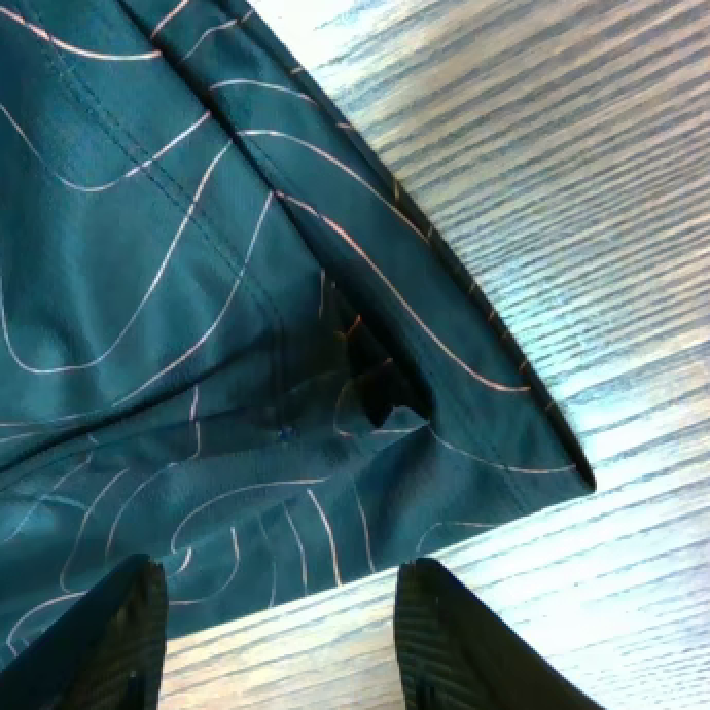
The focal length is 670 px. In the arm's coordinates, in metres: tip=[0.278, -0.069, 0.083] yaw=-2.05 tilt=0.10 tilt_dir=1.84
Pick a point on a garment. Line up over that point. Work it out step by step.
Garment: at (58, 322)
Going straight down, the gripper lands at: (304, 326)
Gap right in the picture: about -0.061 m
Gap up in the picture: about 0.002 m
Picture right, in the arm's axes = (cos(yaw), sin(yaw)) = (cos(-2.05), sin(-2.05)) = (-0.461, -0.887)
Picture up, in the arm's axes = (-sin(yaw), cos(yaw)) = (0.887, -0.461)
Move = gap right * picture right + gap up * picture up = -0.061 * (-0.461, -0.887) + 0.002 * (0.887, -0.461) = (0.030, 0.053) m
New position = tip + move = (0.278, -0.069) + (0.030, 0.053) = (0.308, -0.016) m
Length of the move = sqrt(0.030^2 + 0.053^2) = 0.061 m
Already lined up (within 0.02 m)? 0.061 >= 0.02, so no
